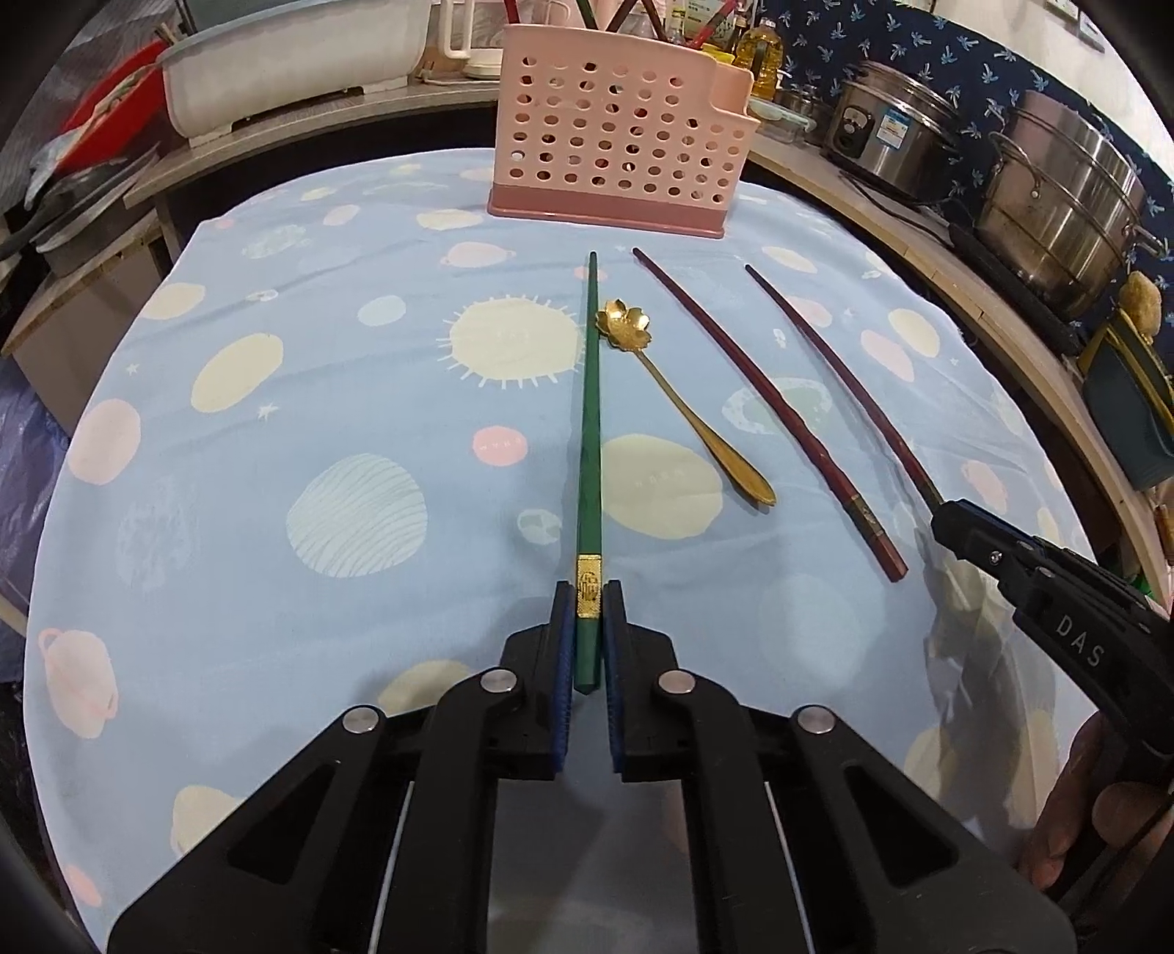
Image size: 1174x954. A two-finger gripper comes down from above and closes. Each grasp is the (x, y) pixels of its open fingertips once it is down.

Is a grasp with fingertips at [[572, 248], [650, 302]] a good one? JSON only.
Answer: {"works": false, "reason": "misses"}

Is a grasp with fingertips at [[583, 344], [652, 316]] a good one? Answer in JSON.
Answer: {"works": true}

